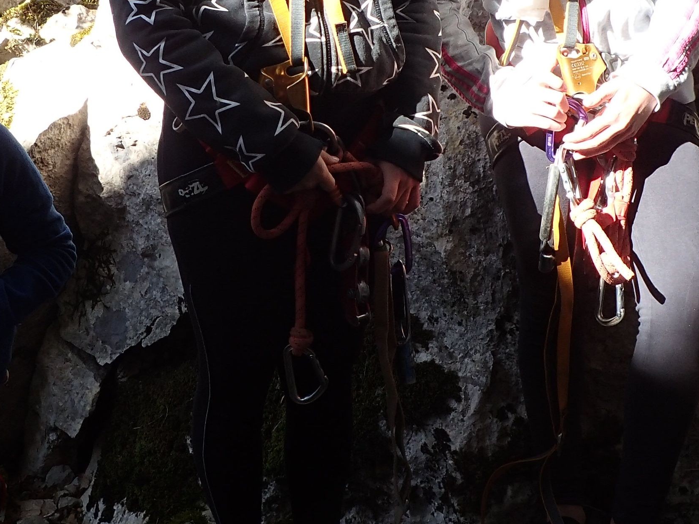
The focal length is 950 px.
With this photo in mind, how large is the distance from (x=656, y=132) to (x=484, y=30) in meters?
0.63

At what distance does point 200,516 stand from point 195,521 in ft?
0.17

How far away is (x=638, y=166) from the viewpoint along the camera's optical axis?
8.75 ft

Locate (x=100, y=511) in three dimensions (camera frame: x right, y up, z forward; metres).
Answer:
(-0.95, -0.93, 3.76)

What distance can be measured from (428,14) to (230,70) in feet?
2.24

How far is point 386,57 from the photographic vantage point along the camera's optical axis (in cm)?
240

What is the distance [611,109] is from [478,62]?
43cm

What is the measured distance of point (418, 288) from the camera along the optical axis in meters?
3.66

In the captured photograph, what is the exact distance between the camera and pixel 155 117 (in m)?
4.10

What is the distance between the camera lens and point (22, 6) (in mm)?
4869

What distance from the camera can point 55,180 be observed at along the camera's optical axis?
4111 mm

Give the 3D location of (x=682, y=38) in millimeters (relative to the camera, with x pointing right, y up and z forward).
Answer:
(879, 593, 2477)

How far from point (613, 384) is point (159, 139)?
1786 mm

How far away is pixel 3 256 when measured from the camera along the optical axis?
12.7ft

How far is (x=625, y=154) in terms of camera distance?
2.60 metres

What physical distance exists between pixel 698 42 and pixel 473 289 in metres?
1.34

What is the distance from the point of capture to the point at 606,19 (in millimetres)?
2675

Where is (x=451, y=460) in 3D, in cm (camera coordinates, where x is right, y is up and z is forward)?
(34, -66, 339)
